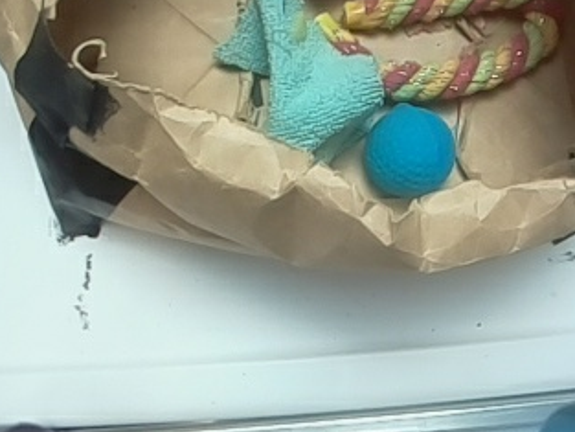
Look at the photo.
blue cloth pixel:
(x=305, y=76)
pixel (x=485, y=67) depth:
286 mm
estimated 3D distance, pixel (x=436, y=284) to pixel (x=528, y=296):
46 mm
